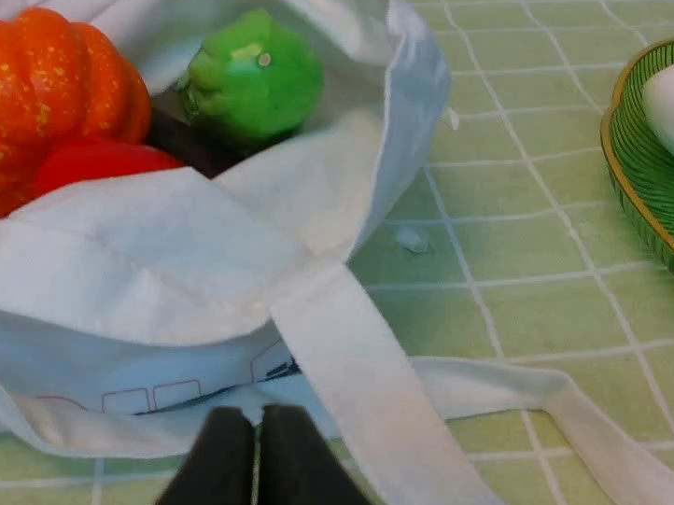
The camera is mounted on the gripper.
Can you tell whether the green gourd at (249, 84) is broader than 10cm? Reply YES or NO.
NO

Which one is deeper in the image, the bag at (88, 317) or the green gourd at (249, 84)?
the green gourd

